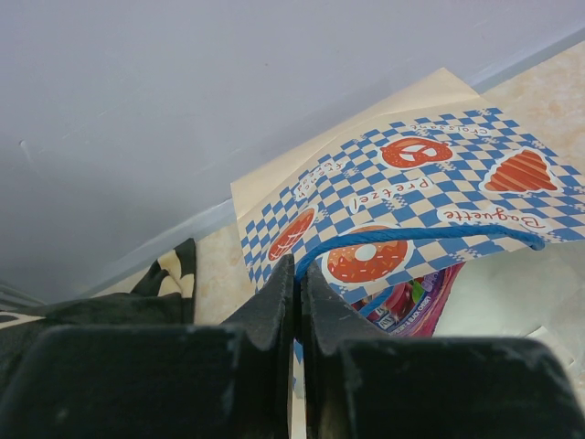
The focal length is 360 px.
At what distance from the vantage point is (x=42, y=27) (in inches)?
13.09

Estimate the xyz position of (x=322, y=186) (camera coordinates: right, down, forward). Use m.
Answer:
(0.021, -0.028, 0.293)

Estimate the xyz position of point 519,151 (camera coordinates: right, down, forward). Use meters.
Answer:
(0.162, -0.050, 0.257)

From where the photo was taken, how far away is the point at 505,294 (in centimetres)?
39.9

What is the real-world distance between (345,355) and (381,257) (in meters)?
0.170

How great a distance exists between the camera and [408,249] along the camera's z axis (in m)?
0.198

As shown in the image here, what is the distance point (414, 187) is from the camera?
0.791 feet

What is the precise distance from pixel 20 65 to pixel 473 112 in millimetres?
434

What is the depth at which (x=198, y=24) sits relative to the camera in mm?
374

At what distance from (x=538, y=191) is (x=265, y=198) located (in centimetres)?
22.0

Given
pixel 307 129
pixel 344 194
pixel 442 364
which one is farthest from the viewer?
pixel 307 129

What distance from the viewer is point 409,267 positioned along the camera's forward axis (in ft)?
0.623

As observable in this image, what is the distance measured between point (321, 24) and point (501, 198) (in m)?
0.309

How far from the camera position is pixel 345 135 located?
1.099 ft

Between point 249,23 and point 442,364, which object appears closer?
point 442,364

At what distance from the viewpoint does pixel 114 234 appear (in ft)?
1.836

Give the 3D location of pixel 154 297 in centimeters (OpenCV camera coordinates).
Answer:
(-19.5, 10.6, 48.7)

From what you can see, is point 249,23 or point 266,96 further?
point 266,96

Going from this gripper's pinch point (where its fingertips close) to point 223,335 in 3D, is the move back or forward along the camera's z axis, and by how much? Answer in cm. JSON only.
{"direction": "back", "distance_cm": 11.4}

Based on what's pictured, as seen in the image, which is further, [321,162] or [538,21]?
[538,21]

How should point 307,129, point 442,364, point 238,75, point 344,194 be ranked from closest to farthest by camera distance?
point 442,364, point 344,194, point 238,75, point 307,129

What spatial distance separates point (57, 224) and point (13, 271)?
126 millimetres

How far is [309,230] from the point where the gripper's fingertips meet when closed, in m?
0.110

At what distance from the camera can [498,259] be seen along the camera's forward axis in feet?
1.375

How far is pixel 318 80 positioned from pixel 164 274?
35.8cm

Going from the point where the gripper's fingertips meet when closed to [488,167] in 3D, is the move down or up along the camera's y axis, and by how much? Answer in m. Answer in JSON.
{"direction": "up", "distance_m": 0.055}

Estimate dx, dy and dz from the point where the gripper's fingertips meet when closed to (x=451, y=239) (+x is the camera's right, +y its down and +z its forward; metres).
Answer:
(0.083, -0.009, 0.044)
